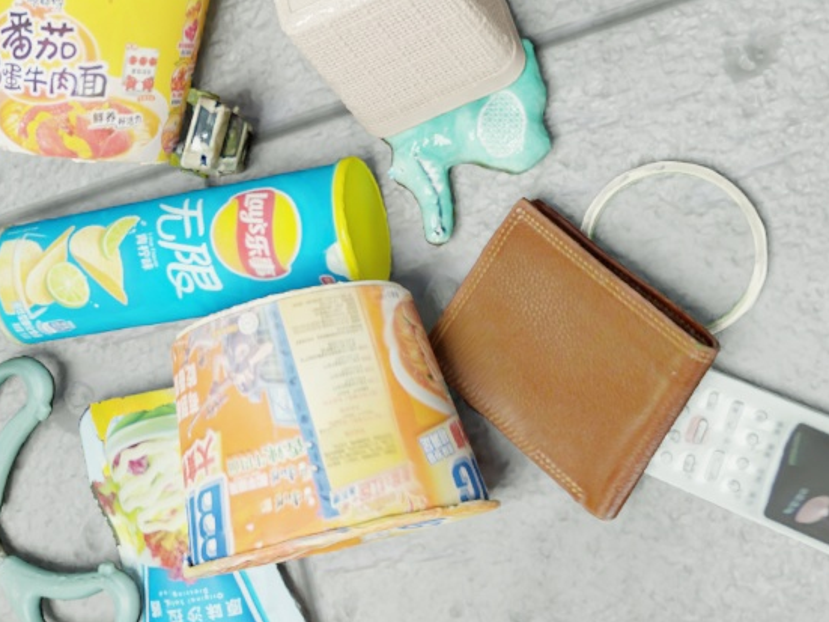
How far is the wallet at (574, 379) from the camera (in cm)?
65.3
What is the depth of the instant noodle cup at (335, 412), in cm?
65.9
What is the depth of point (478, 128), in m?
0.683
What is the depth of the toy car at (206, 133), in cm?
72.3
